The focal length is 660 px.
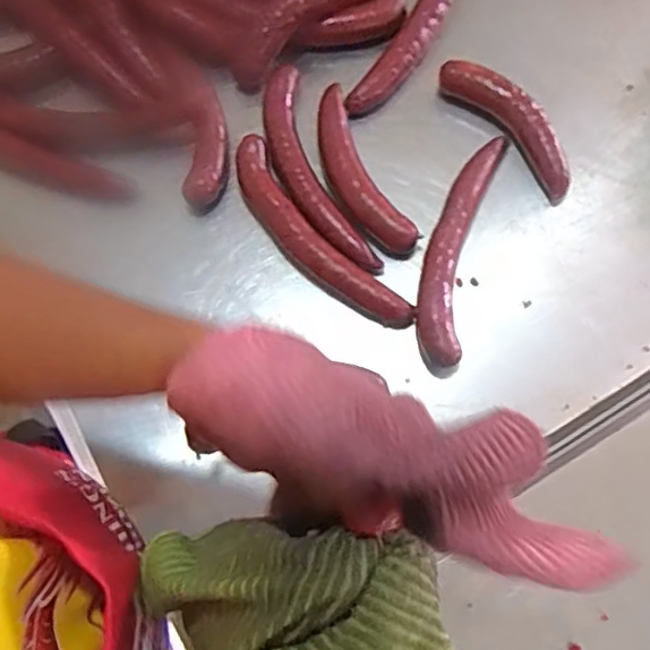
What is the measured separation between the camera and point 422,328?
72.1 centimetres

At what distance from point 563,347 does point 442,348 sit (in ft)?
0.48

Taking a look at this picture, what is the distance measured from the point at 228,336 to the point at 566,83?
66.2cm

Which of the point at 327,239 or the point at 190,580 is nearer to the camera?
the point at 190,580

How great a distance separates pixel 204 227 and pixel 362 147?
0.722 ft

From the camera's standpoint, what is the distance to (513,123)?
31.30 inches

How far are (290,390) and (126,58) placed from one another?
604 millimetres

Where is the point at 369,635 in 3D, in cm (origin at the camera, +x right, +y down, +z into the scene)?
(2.3, 15.7, 33.4)

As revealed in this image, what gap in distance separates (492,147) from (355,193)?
17.8 cm

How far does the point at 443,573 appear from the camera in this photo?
0.67m

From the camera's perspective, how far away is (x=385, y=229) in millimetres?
749

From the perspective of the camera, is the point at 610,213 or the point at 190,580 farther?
the point at 610,213

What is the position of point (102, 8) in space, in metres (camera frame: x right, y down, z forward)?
(-0.268, -0.381, 0.796)

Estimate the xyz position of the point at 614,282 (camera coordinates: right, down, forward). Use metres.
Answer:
(0.336, -0.049, 0.767)

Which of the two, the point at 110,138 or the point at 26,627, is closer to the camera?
the point at 26,627

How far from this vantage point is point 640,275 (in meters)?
0.77

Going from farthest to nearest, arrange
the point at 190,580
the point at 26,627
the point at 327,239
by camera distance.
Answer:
the point at 327,239, the point at 190,580, the point at 26,627

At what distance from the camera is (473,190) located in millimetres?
762

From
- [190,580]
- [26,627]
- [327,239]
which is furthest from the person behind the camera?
[327,239]

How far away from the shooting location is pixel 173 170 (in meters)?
0.81

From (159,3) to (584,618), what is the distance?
828 mm

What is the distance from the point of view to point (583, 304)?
75.9 cm

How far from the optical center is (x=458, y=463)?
0.35 meters
